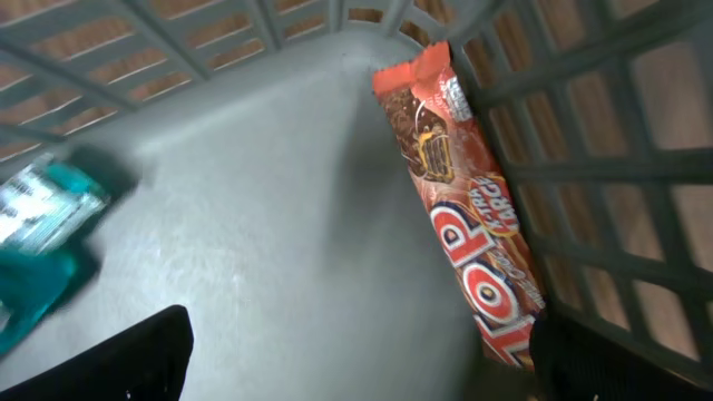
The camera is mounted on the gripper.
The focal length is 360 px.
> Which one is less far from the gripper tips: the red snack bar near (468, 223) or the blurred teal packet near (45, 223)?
The red snack bar.
